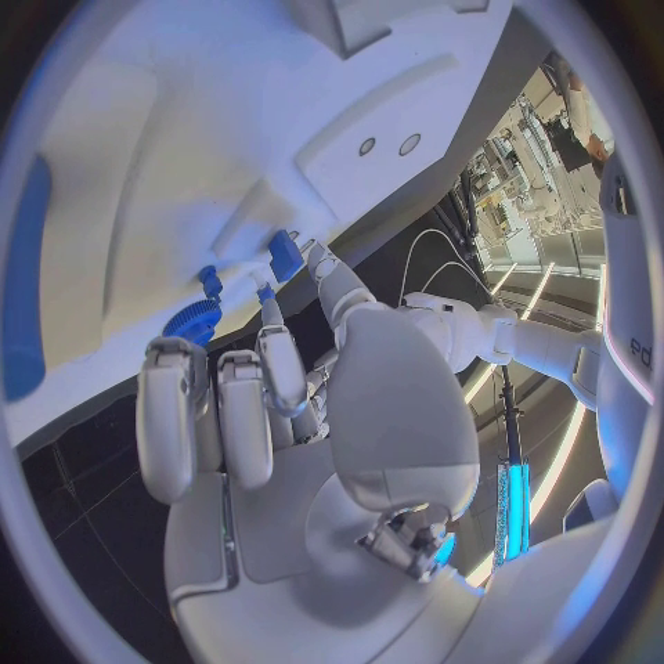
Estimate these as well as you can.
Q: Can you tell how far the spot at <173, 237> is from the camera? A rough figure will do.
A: approximately 7cm
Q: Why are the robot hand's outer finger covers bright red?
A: They aren't red; the finger covers are white or light grey.
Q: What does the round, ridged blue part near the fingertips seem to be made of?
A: Plastic, by the look of it.
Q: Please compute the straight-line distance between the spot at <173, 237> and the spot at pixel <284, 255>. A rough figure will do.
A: approximately 7cm
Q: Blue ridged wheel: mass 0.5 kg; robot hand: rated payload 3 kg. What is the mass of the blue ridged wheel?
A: 0.5 kg
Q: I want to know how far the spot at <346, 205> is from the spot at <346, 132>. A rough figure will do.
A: approximately 8cm
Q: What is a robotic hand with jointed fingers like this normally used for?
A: It is used to grasp and handle objects.
